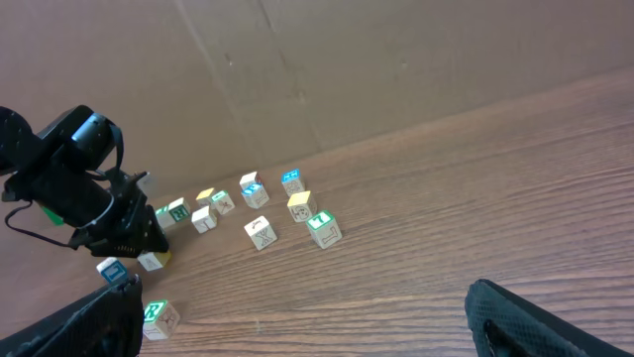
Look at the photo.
Which is farther away in this picture, the spot at [532, 187] or the spot at [138, 219]?
spot at [138, 219]
Which is farther away in this picture, the spot at [365, 241] or the spot at [254, 337]?
spot at [365, 241]
Which is farther away in this picture, the spot at [564, 213] or the spot at [173, 51]?
spot at [173, 51]
How far is the spot at [494, 233] from where the picture was taken? In centimeters, please. Number only.
31.5
